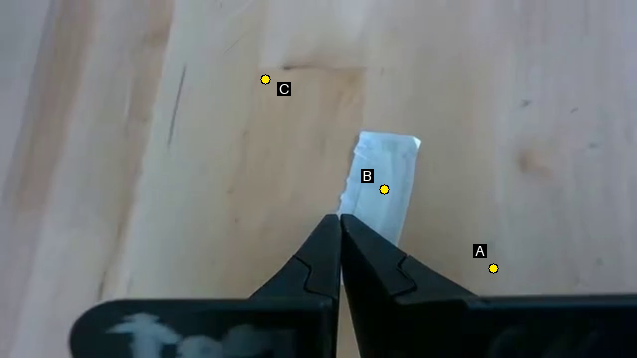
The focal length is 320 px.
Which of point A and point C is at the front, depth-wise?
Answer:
point A
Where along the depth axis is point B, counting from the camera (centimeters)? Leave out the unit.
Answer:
10.2
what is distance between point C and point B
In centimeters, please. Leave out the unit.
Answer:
5.8
